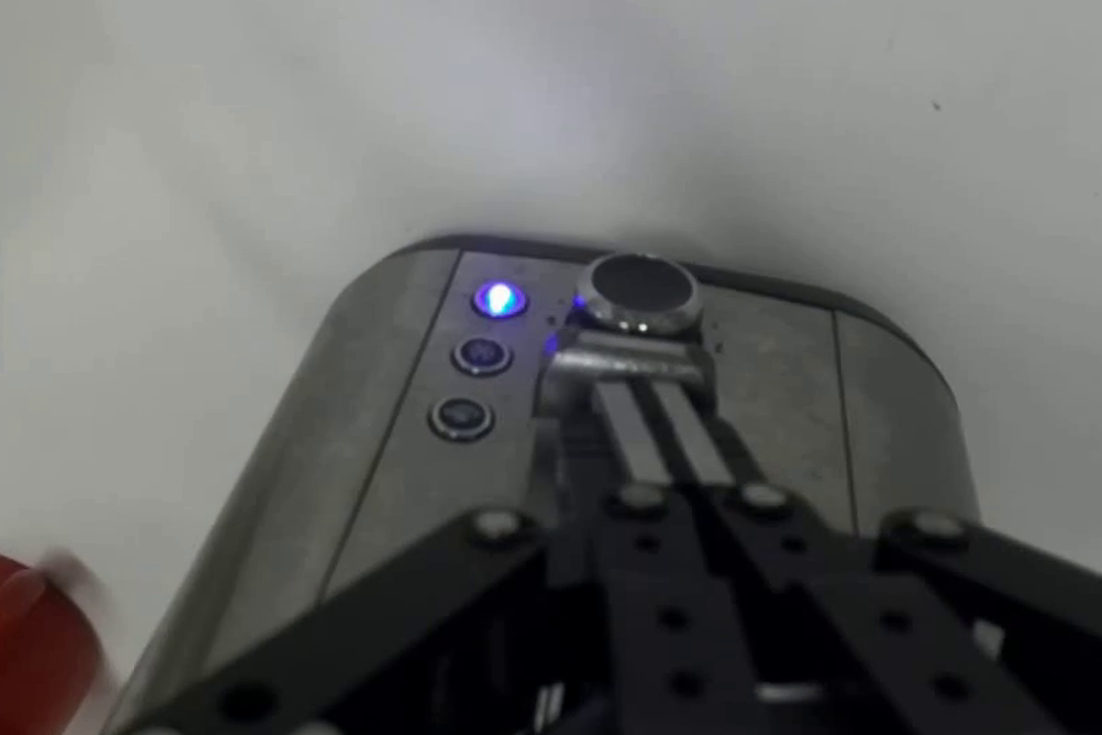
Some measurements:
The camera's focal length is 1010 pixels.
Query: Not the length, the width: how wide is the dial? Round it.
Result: 0.02 m
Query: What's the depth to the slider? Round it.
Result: 0.17 m
